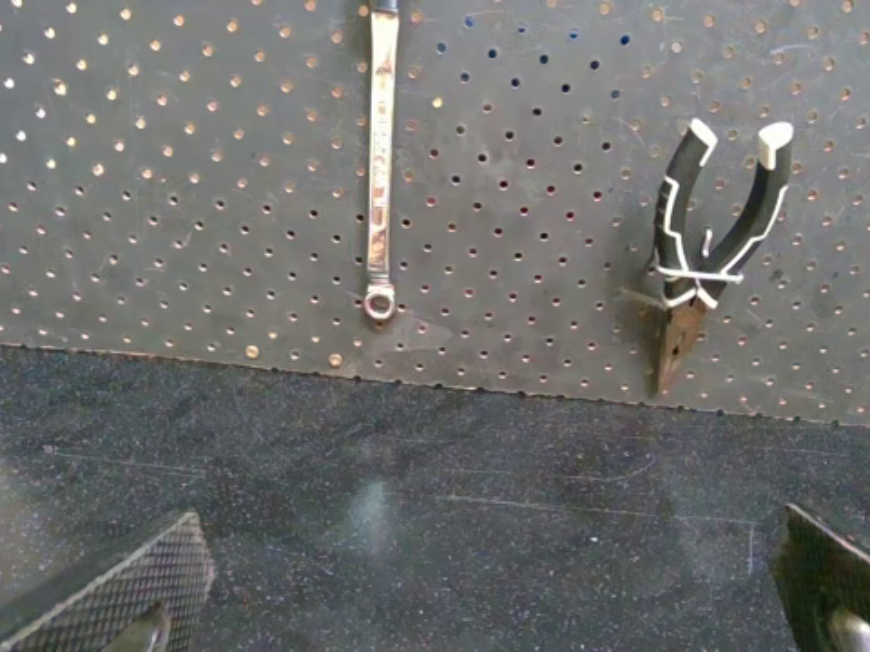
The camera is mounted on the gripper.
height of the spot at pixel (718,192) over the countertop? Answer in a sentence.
It's 139 mm up.
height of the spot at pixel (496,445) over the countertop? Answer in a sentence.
It's 0 mm up.
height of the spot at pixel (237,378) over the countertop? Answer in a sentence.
It's 0 mm up.
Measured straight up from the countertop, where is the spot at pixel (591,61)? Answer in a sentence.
Its height is 197 mm.
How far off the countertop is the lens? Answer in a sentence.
It's 227 mm up.
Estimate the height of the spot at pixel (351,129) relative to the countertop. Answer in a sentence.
It's 153 mm up.
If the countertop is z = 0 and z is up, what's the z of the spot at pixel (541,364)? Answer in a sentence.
It's 22 mm up.
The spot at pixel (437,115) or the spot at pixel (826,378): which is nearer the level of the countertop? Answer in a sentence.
It's the spot at pixel (826,378).
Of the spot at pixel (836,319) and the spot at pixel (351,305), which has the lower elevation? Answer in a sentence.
It's the spot at pixel (351,305).
